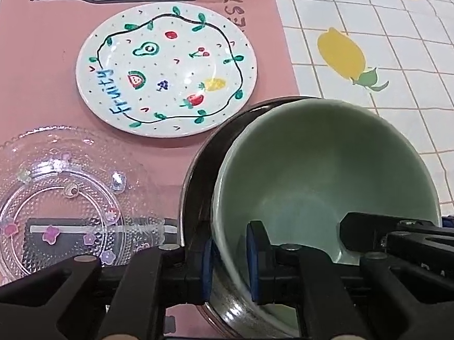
toward the painted plate at pixel x=167, y=70, the camera-relative depth direction for the green bowl at pixel x=325, y=179: farther
If the robot picked up the green bowl at pixel x=325, y=179, it would carry it to the painted plate at pixel x=167, y=70 by moving it to the left in the frame.
For the green bowl at pixel x=325, y=179 versus the painted plate at pixel x=167, y=70 in the camera frame, the vertical direction is down.
